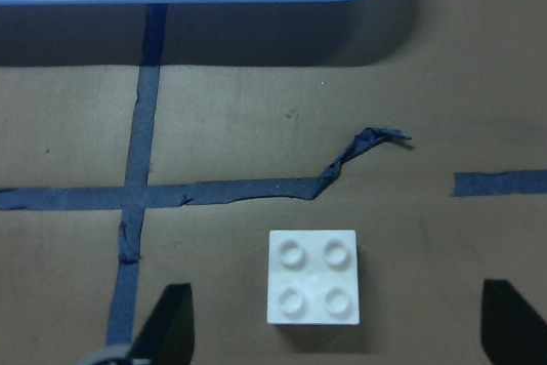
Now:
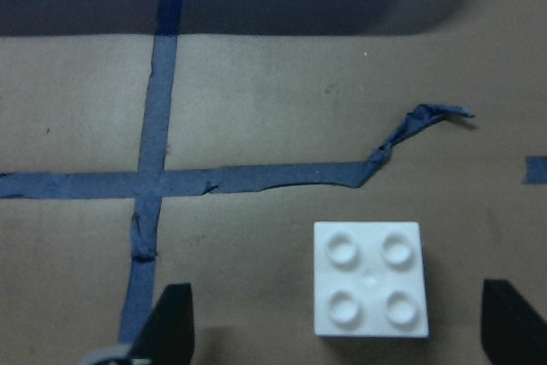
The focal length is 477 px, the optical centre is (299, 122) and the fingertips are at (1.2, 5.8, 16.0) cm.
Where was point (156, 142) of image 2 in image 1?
[140, 160]
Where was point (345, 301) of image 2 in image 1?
[292, 295]
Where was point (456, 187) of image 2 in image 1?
[394, 199]
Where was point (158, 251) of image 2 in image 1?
[141, 255]
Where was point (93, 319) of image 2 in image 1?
[86, 312]
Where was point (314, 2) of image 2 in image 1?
[280, 36]
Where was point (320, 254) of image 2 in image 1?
[273, 257]
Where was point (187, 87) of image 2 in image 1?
[168, 112]
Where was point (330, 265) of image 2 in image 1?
[282, 266]
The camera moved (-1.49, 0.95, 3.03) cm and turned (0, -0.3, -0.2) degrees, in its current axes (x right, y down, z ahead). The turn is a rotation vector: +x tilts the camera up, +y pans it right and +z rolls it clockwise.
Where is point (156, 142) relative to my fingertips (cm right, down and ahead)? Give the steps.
In image 1: (140, 160)
Lens distortion: small, but there's too little parallax to triangulate reliably
Depth: about 18.3 cm
Right of the camera = (x - centre x) * depth / focal length = (156 - 299) * 18.3 / 477 = -5.5 cm
Down from the camera = (y - centre y) * depth / focal length = (142 - 122) * 18.3 / 477 = 0.8 cm
Offset = (right, down, depth) - fingertips = (-5.5, 0.8, 18.3) - (1.2, 5.8, 16.0) = (-6.7, -5.0, 2.3) cm
Would the fingertips close on that exact spot? no
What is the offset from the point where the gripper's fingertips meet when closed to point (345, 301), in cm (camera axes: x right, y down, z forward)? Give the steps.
In image 1: (292, 295)
Lens distortion: small
Corrected for the turn = (292, 295) rotated by (0, 0.3, 0.2) degrees = (294, 295)
Shift in x = 294 - 345 = -51 px
Pixels from centre = 294 - 299 = -5 px
Depth = (focal length * move right - pixels from centre * move ahead) / shift = (477 * (-1.49) - (-5) * 3.03) / (-51) = (-710.73 - (-15.15)) / (-51) = -695.58 / (-51) = 13.6 cm
Right of the camera = (x - centre x) * depth / focal length = (345 - 299) * 13.6 / 477 = 1.3 cm
Down from the camera = (y - centre y) * depth / focal length = (301 - 122) * 13.6 / 477 = 5.1 cm
Offset = (right, down, depth) - fingertips = (1.3, 5.1, 13.6) - (1.2, 5.8, 16.0) = (0.1, -0.7, -2.4) cm
Would the fingertips close on that exact spot? yes
